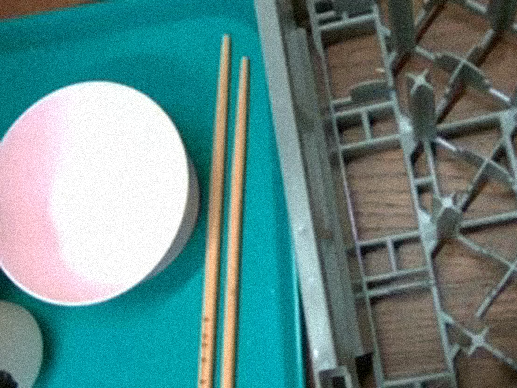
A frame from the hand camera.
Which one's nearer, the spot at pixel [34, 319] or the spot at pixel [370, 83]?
The spot at pixel [370, 83]

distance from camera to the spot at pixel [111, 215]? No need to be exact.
0.37 meters

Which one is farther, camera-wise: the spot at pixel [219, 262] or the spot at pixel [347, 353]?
The spot at pixel [219, 262]

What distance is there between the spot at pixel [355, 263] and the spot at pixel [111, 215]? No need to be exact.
0.15 meters

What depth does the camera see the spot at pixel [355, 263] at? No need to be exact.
0.31 meters

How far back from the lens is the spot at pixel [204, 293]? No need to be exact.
0.35 meters

